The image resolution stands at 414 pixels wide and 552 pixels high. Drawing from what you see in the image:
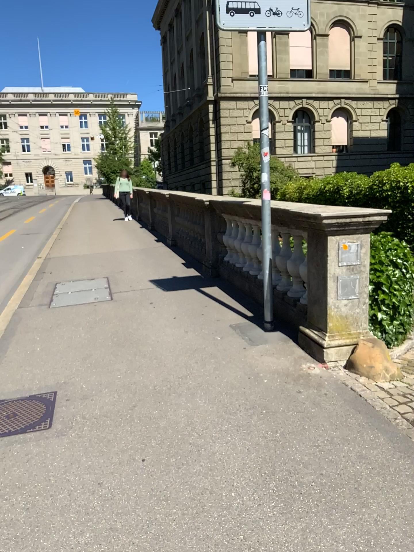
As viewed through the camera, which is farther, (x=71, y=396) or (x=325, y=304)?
(x=325, y=304)

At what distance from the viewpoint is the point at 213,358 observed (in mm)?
3520

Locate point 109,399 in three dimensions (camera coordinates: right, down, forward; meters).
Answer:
(-0.62, 0.79, 2.95)

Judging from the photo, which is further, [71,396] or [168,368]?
[168,368]

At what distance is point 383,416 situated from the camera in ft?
8.45

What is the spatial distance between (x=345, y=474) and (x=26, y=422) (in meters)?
1.80

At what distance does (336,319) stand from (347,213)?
75 cm

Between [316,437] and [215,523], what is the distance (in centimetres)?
78

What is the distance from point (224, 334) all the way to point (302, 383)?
1141 millimetres

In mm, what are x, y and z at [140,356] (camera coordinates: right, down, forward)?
(-528, 635, 3619)

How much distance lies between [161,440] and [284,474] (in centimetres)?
69

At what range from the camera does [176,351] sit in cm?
368

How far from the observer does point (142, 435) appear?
2.53m

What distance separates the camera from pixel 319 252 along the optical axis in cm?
354

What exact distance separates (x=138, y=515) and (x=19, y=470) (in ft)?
2.44

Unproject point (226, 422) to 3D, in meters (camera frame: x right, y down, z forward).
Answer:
(0.10, 0.83, 2.61)

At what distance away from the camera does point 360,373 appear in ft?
10.3

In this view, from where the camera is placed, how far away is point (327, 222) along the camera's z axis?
10.5ft

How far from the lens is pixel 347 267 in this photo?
129 inches

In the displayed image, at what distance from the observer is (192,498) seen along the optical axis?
2018 mm
